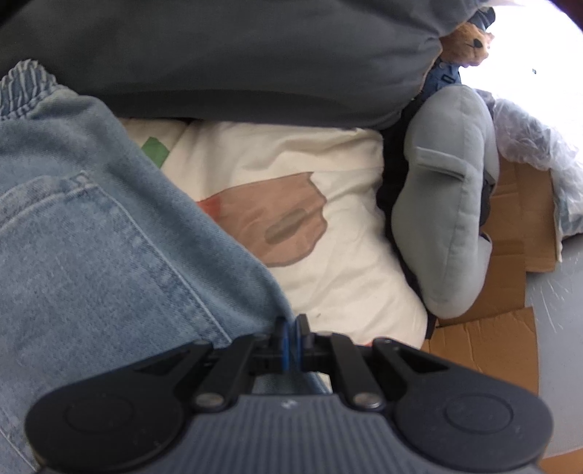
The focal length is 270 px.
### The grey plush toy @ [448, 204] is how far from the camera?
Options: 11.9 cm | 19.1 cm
19.1 cm

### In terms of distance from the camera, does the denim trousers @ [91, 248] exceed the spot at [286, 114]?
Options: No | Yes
No

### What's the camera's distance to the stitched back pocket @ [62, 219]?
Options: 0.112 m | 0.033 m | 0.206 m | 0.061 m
0.112 m

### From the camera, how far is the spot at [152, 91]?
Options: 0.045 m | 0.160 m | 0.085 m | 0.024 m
0.160 m

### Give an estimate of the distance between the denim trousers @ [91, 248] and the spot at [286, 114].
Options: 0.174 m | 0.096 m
0.174 m

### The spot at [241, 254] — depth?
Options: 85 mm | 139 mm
139 mm

